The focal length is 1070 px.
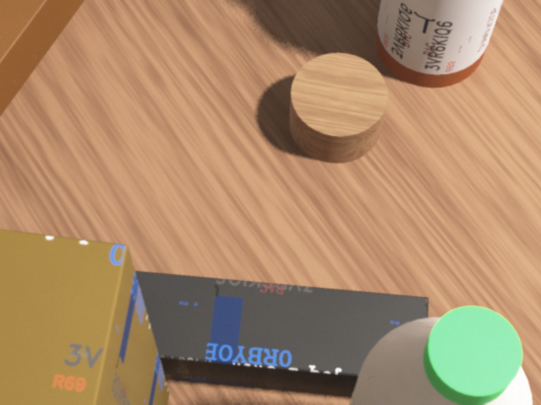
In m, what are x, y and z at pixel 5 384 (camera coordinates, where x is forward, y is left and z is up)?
(0.352, 0.087, -0.060)

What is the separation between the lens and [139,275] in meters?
0.538

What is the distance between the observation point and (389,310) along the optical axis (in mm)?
532

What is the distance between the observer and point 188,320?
20.80 inches

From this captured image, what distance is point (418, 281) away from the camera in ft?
1.910

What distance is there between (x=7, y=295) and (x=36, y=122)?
272 mm

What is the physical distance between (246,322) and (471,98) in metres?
0.205

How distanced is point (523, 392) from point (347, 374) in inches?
5.39

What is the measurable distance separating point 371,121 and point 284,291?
0.113 meters

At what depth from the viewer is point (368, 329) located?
528mm

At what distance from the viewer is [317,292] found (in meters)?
0.535

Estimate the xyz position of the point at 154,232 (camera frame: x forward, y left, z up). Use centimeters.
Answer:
(59.3, 6.4, -1.7)

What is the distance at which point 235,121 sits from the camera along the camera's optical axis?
0.623 metres

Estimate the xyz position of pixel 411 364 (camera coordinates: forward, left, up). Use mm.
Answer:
(376, -49, -57)

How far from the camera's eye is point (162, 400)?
0.528 m

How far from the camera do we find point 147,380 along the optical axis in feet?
1.527
